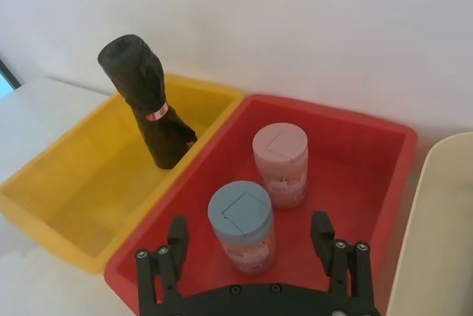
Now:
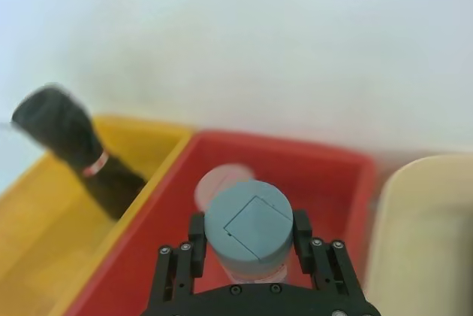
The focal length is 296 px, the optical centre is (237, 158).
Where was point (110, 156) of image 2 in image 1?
[169, 107]
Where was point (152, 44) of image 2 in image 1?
[222, 5]
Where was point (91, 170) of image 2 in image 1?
[154, 115]
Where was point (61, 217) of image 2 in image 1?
[113, 161]
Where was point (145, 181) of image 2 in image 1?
[196, 137]
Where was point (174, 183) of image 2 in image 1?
[228, 136]
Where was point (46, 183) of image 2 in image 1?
[104, 128]
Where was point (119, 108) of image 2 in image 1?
[175, 67]
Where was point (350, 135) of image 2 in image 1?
[398, 107]
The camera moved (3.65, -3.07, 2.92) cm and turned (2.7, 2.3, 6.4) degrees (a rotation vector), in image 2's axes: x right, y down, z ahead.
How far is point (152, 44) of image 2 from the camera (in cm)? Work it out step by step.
Match in image 1: (222, 5)
Lens distortion: small
Without the rotation = (222, 5) rotated by (-2.7, -2.3, -6.4) degrees = (195, 25)
Shift in x = 195 - 152 = 43 px
Pixels from centre = 195 - 237 = -42 px
Depth = (focal length * move right - pixels from centre * move ahead) / shift = (296 * 3.65 - (-42) * 2.92) / 43 = (1080.4 - (-122.64)) / 43 = 1203.04 / 43 = 28.0 cm
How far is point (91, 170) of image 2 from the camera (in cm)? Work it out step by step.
Match in image 1: (154, 115)
Lens distortion: small
Without the rotation = (154, 115) rotated by (-2.7, -2.3, -6.4) degrees = (138, 139)
Shift in x = 138 - 91 = 47 px
Pixels from centre = 138 - 237 = -99 px
Depth = (focal length * move right - pixels from centre * move ahead) / shift = (296 * 3.65 - (-99) * 2.92) / 47 = (1080.4 - (-289.08)) / 47 = 1369.48 / 47 = 29.1 cm
